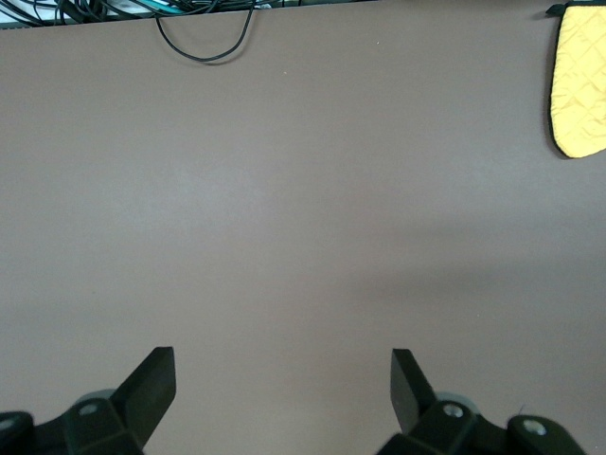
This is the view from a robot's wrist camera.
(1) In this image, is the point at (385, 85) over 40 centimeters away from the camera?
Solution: Yes
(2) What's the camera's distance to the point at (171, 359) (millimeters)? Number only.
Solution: 149
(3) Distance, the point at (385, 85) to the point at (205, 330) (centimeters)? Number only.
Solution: 50.2
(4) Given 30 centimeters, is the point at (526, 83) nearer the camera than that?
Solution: No
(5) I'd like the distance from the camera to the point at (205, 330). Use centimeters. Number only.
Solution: 62.1
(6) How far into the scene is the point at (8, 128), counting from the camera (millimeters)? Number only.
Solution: 612
